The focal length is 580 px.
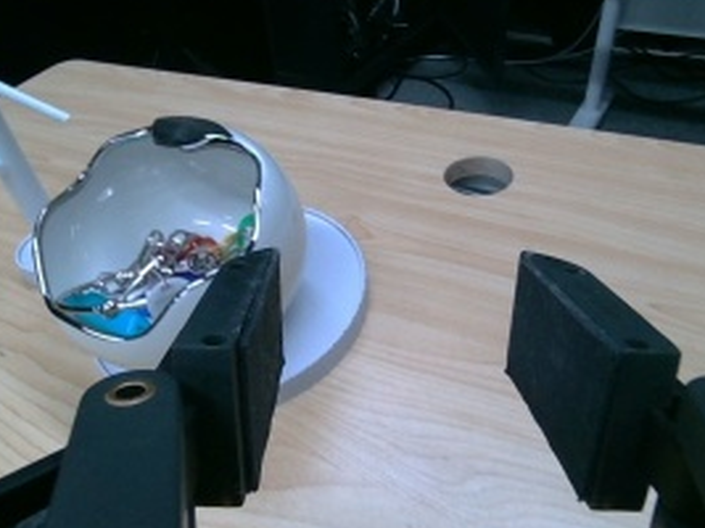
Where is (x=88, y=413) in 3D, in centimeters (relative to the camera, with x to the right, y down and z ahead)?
(-3.0, 1.7, 6.5)

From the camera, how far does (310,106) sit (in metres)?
0.53

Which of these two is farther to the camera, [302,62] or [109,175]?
[302,62]

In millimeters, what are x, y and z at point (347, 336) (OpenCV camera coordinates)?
(-3, 40, 315)

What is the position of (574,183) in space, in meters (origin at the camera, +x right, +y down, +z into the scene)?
(0.156, -0.057, 0.406)

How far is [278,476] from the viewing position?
0.27m

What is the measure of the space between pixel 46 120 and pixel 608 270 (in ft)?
1.77

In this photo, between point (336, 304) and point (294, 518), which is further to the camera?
point (336, 304)

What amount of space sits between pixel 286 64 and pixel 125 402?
1.75 meters

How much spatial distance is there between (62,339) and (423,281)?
0.741ft

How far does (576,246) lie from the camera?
359 mm

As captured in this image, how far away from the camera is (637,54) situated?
1881 millimetres

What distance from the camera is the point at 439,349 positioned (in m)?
0.31

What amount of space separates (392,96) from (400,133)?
1.44m

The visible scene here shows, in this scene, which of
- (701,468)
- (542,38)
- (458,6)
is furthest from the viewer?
(542,38)

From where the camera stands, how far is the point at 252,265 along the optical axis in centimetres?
10.3

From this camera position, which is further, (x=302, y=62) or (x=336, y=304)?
(x=302, y=62)

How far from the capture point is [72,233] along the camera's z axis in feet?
1.00

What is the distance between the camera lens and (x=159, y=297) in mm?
251

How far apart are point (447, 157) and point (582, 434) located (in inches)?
15.10

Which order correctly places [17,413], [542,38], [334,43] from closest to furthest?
[17,413] < [334,43] < [542,38]

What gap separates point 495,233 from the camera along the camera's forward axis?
37.7 cm

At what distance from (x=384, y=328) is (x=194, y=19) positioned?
1506 millimetres
